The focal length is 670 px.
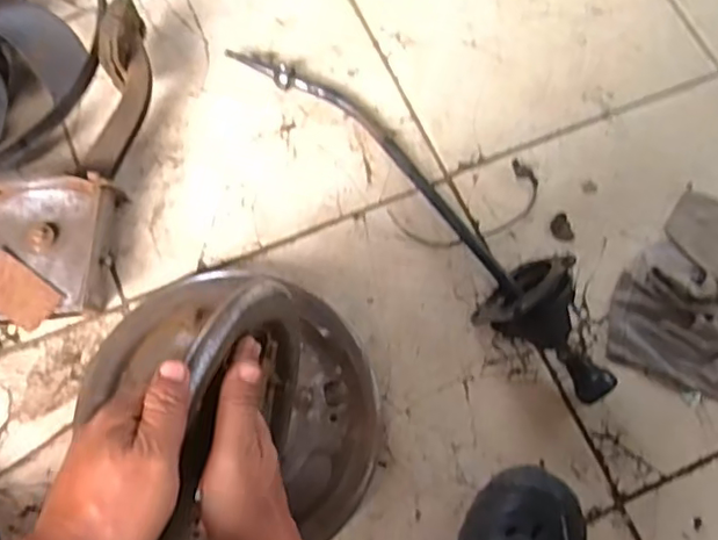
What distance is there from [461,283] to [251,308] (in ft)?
1.179

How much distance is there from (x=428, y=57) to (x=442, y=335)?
354 mm

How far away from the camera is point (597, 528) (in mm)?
671

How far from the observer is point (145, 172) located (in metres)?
0.780

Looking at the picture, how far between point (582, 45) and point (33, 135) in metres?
0.664

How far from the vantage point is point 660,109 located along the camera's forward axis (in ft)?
2.721

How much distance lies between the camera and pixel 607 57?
0.850 metres

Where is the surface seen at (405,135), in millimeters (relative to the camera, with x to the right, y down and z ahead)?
(55, -163, 813)

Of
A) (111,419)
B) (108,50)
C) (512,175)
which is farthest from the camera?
(512,175)

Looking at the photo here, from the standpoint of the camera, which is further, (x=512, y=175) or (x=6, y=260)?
(x=512, y=175)

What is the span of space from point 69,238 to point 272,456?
41.2cm

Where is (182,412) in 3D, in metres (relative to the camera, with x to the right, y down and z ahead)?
(-0.098, 0.079, 0.369)

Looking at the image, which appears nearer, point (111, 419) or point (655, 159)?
point (111, 419)

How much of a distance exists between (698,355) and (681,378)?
32 mm

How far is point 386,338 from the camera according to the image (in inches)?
28.99

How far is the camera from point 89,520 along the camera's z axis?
32.8cm

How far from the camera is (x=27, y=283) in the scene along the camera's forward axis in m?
0.670

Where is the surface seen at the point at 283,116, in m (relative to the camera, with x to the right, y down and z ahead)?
(-0.093, -0.186, 0.812)

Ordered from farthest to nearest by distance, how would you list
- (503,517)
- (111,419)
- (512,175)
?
(512,175), (503,517), (111,419)

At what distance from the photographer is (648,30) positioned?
86.4 centimetres

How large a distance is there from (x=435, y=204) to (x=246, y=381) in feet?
1.423

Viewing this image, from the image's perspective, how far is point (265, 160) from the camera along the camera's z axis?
2.617ft

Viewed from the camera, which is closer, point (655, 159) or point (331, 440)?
point (331, 440)
